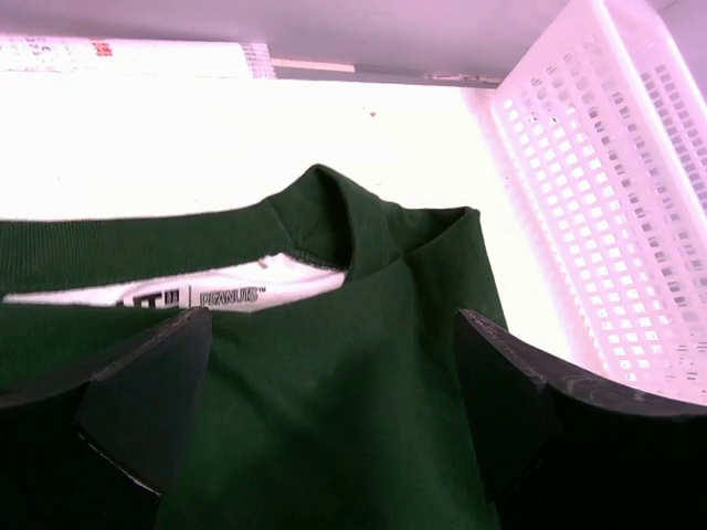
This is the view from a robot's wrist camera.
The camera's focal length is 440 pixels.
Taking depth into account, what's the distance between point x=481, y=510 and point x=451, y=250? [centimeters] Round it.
That's roughly 12 centimeters.
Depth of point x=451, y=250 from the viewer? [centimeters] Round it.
The camera is 23 centimeters from point x=451, y=250.
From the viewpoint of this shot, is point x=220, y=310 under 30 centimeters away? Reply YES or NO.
YES
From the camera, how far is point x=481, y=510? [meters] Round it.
Estimated at 0.19 meters.
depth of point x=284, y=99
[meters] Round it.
It's about 0.22 meters away.
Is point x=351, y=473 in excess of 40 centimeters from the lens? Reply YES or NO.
NO
